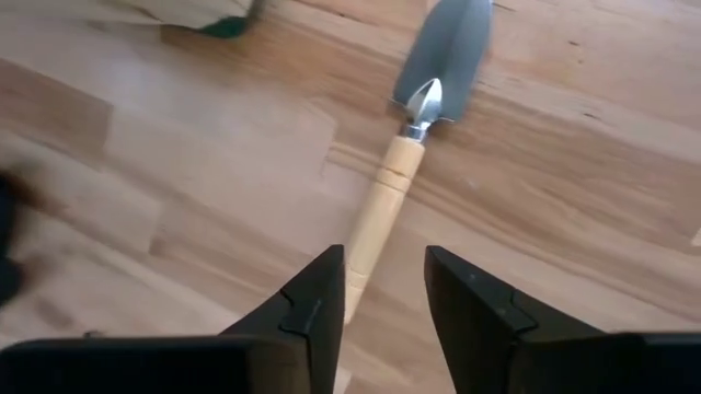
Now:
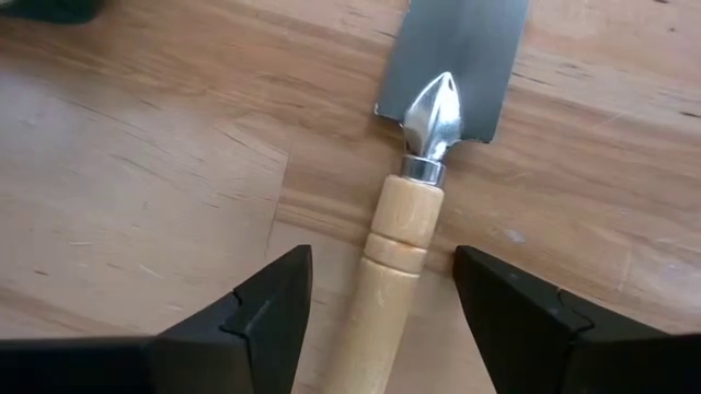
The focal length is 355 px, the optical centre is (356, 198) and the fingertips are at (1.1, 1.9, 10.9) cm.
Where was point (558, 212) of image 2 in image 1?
[501, 171]
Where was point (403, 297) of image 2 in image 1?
[394, 206]
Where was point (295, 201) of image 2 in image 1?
[338, 149]
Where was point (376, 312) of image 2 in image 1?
[376, 213]
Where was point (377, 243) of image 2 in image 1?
[382, 172]
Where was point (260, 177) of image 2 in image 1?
[320, 133]
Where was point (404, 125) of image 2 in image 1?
[407, 107]
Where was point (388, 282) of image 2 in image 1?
[386, 194]
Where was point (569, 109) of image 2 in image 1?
[510, 106]
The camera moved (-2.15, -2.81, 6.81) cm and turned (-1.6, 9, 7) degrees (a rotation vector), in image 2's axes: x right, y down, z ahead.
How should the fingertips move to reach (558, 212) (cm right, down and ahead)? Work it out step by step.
Same point in image 1: (501, 171)
Lens distortion: small
With the camera's turn undone = (501, 171) rotated by (1.6, -9, -7) degrees = (435, 149)
Disparity in x = 435 - 558 = -123 px
Pixels from centre = 435 - 356 = 79 px
Depth = (focal length * move right - pixels from centre * move ahead) / disparity = (355 * (-2.15) - 79 * 6.81) / (-123) = (-763.25 - 537.99) / (-123) = -1301.24 / (-123) = 10.6 cm
Right of the camera = (x - centre x) * depth / focal length = (558 - 356) * 10.6 / 355 = 6.0 cm
Down from the camera = (y - centre y) * depth / focal length = (212 - 198) * 10.6 / 355 = 0.4 cm
Offset = (right, down, depth) - fingertips = (6.0, 0.4, 10.6) - (1.1, 1.9, 10.9) = (4.9, -1.5, -0.3) cm
Between the fingers? no
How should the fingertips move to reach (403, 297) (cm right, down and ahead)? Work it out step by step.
Same point in image 1: (394, 206)
Lens distortion: small
With the camera's turn undone = (394, 206) rotated by (1.6, -9, -7) degrees = (338, 195)
Disparity in y = 195 - 297 = -102 px
Pixels from centre = 195 - 198 = -3 px
Depth = (focal length * move down - pixels from centre * move ahead) / disparity = (355 * (-2.81) - (-3) * 6.81) / (-102) = (-997.55 - (-20.43)) / (-102) = -977.12 / (-102) = 9.6 cm
Right of the camera = (x - centre x) * depth / focal length = (403 - 356) * 9.6 / 355 = 1.3 cm
Down from the camera = (y - centre y) * depth / focal length = (297 - 198) * 9.6 / 355 = 2.7 cm
Offset = (right, down, depth) - fingertips = (1.3, 2.7, 9.6) - (1.1, 1.9, 10.9) = (0.2, 0.8, -1.3) cm
Between the fingers? yes
